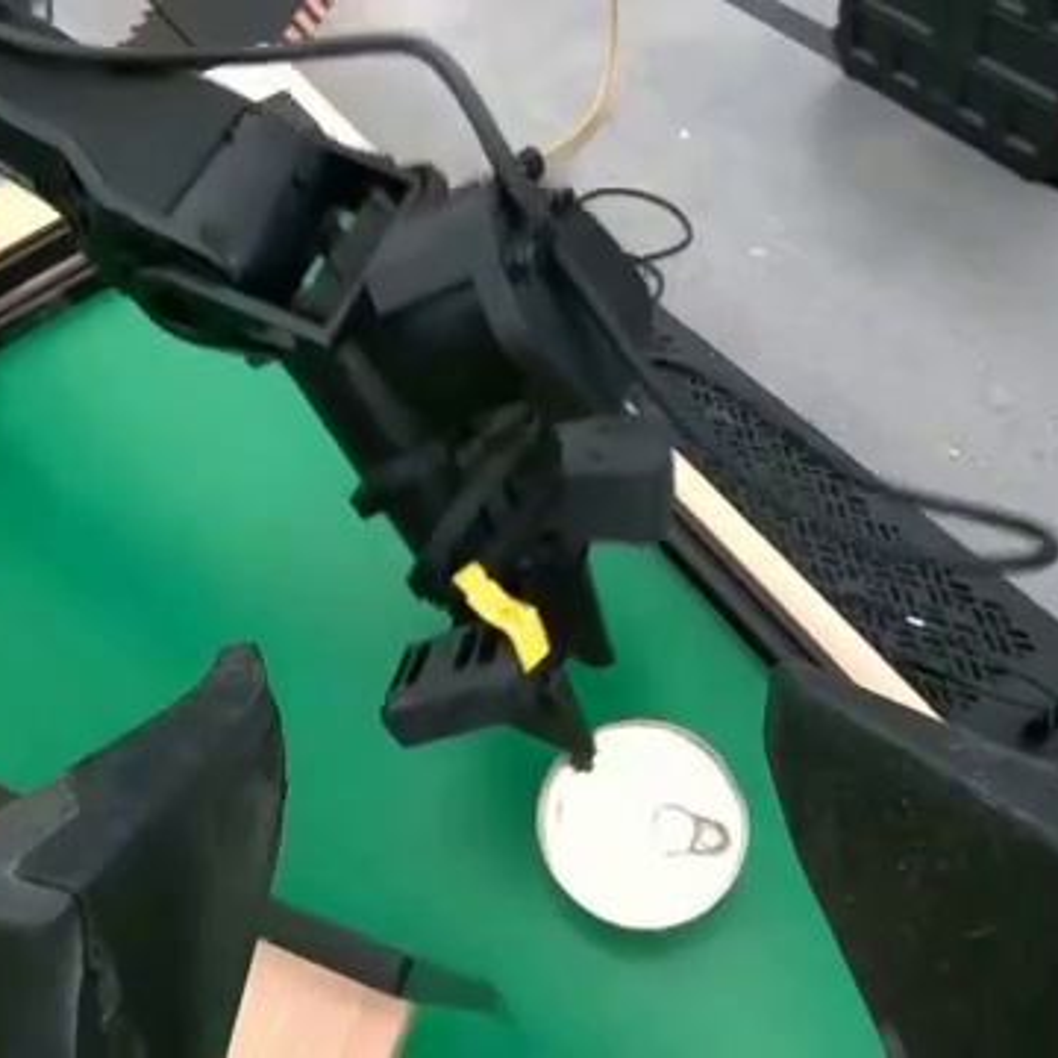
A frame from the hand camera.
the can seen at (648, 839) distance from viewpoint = 15.4 in.
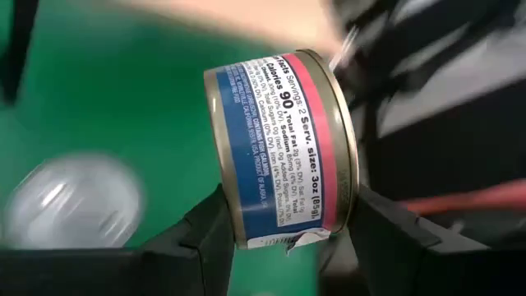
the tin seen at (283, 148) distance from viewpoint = 3.2 in.
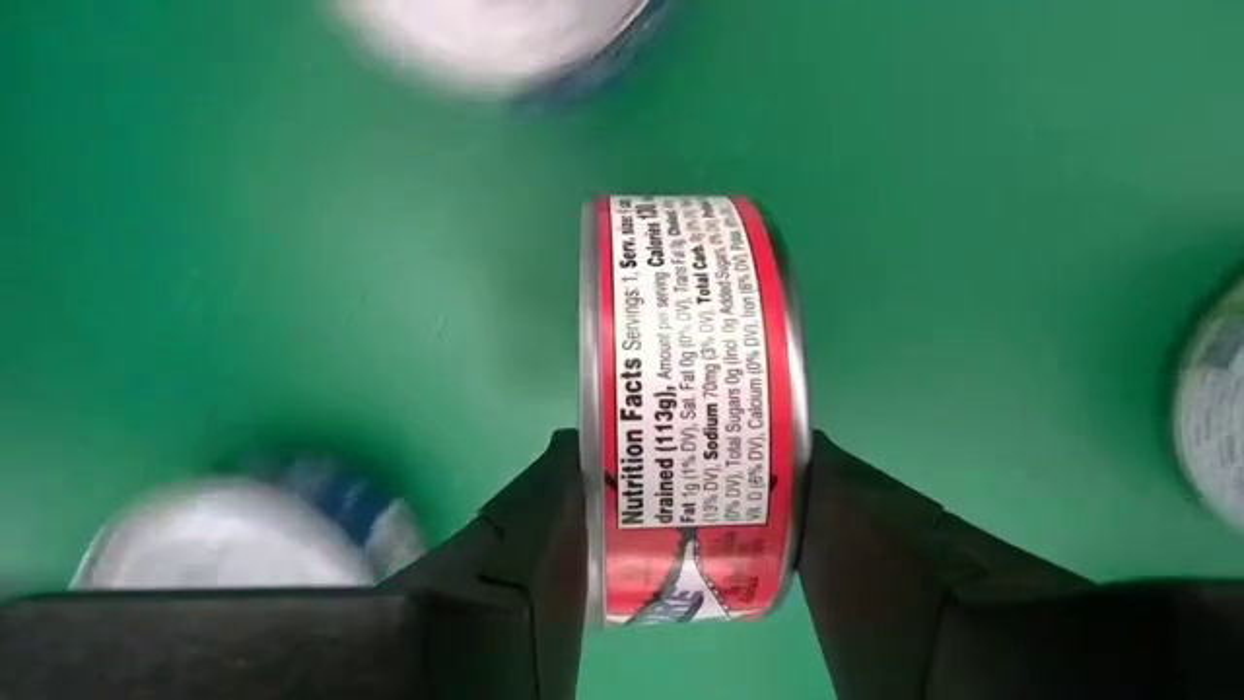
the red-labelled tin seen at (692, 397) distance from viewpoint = 3.5 in.
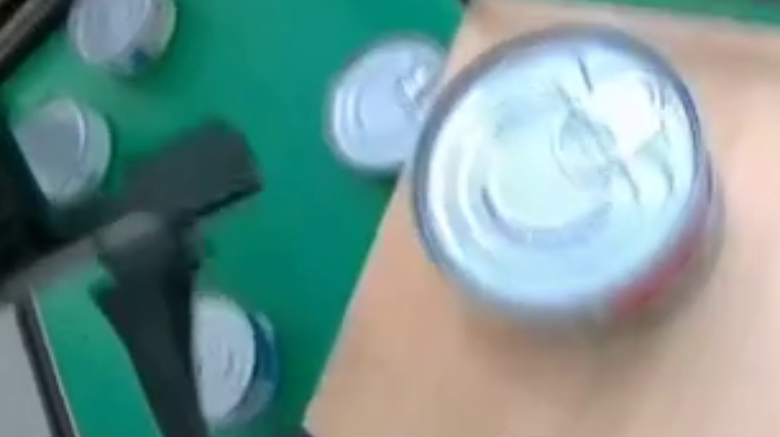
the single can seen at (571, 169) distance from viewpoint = 9.4 in.
